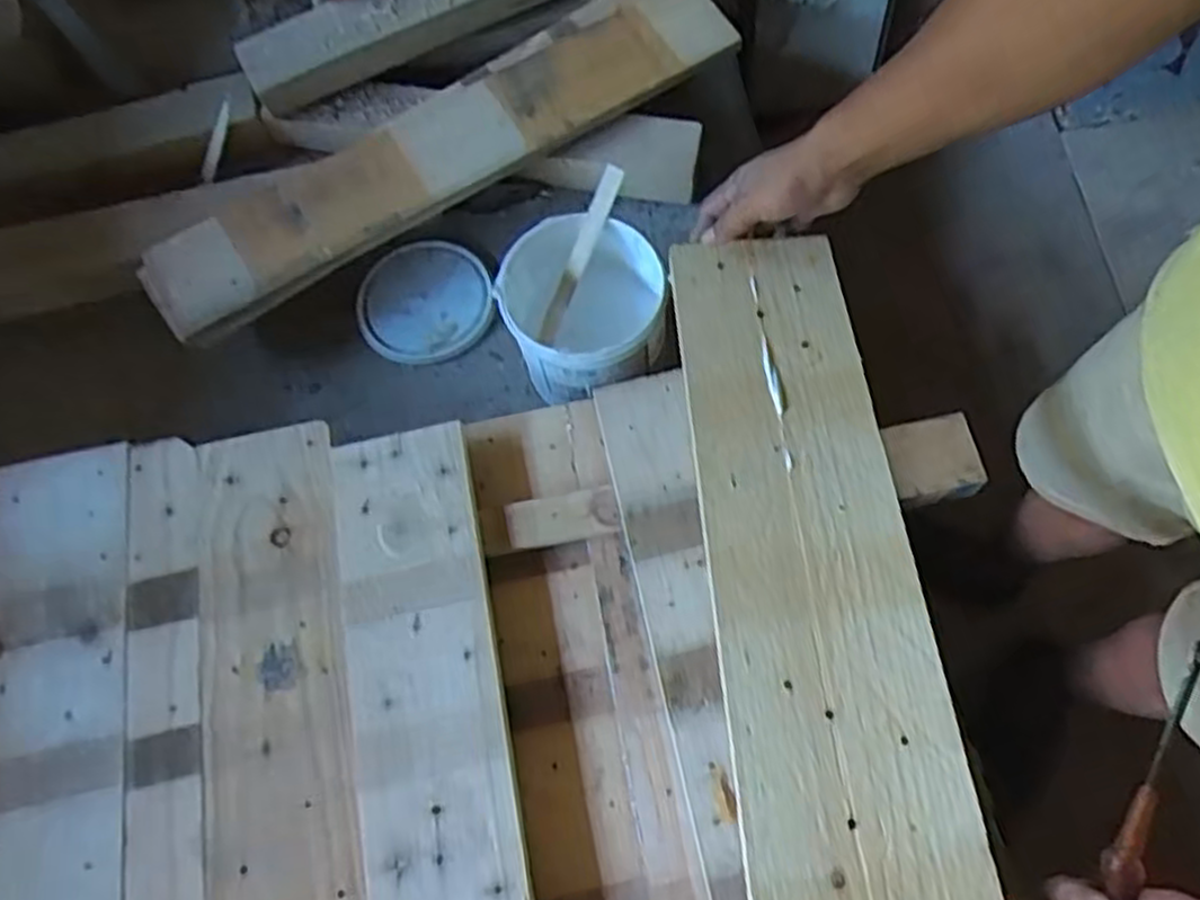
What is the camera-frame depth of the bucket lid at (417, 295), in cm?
112.5
